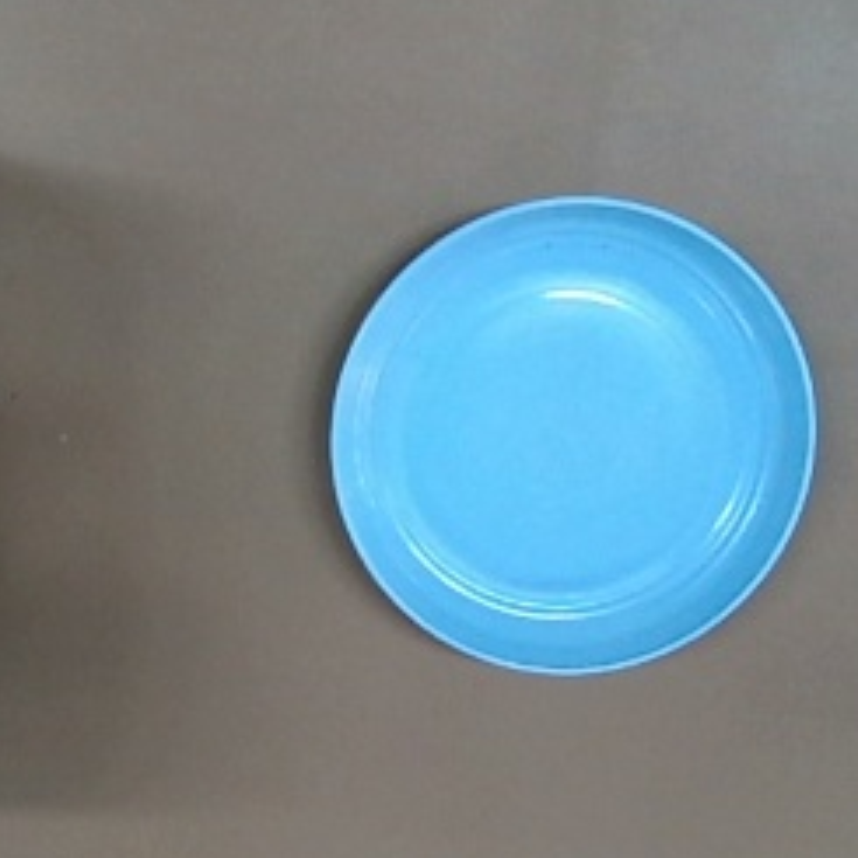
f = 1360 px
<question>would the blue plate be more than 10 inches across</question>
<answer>no</answer>
